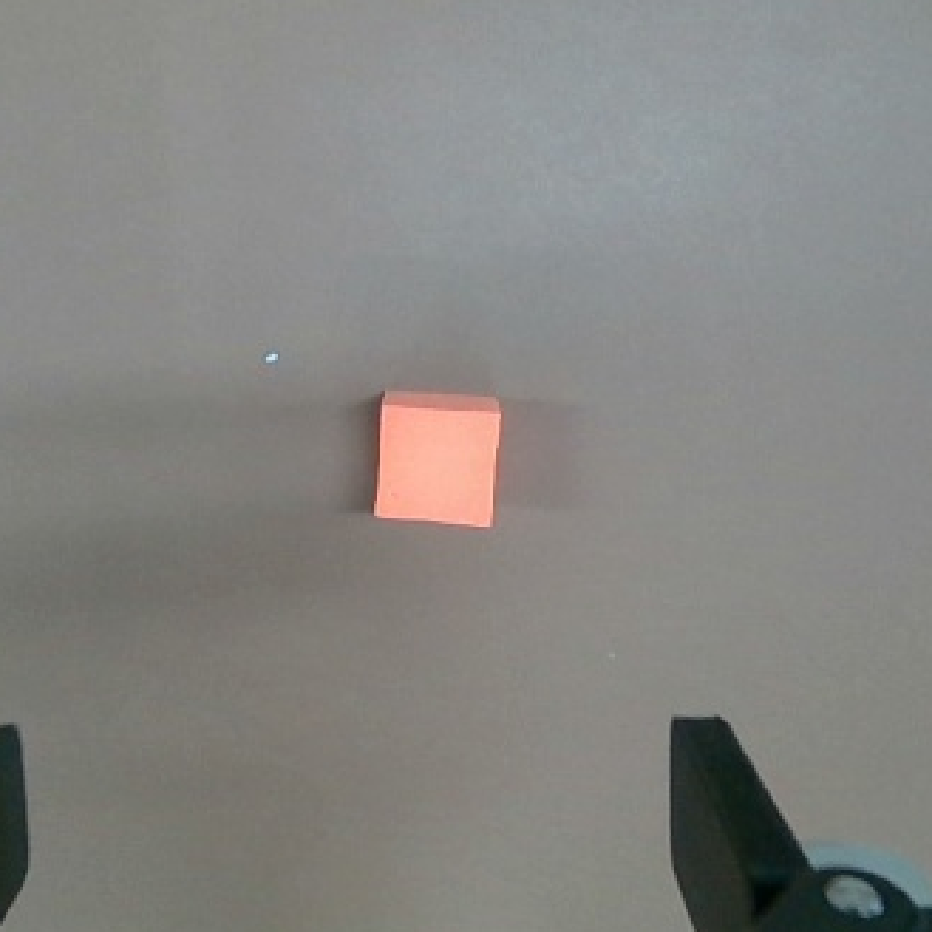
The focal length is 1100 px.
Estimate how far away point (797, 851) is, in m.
0.118
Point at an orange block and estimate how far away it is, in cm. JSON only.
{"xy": [434, 477], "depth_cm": 57.1}
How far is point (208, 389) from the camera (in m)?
0.631
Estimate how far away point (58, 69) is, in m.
0.615
